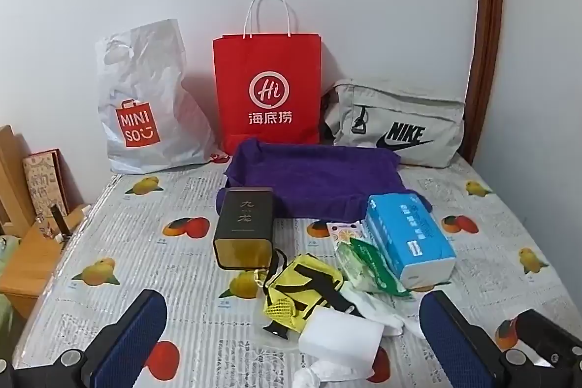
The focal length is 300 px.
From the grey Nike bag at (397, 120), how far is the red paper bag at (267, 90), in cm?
about 29.9 cm

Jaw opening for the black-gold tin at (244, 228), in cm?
about 8.0 cm

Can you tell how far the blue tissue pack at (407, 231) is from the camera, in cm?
about 41.0 cm

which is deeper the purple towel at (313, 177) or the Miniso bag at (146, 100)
the purple towel

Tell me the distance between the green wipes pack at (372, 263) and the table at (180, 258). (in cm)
about 28.5 cm

